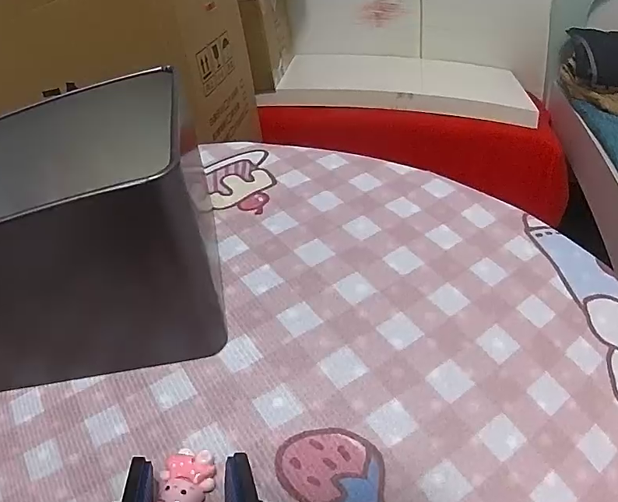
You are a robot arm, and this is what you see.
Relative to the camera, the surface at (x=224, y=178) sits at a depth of 23.5 cm.
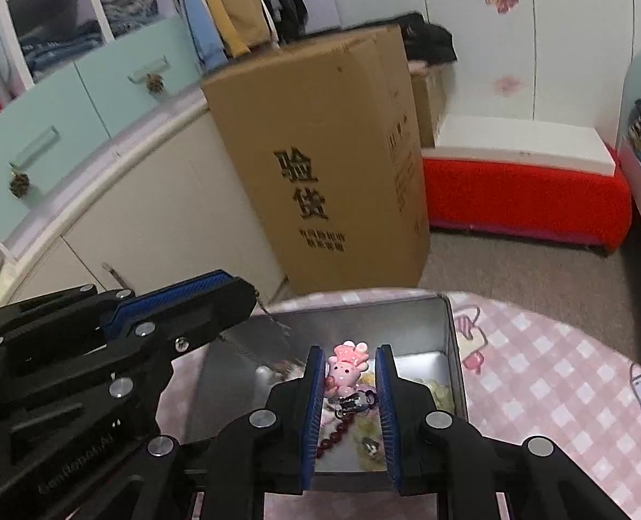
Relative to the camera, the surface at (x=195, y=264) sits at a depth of 87.9 cm.
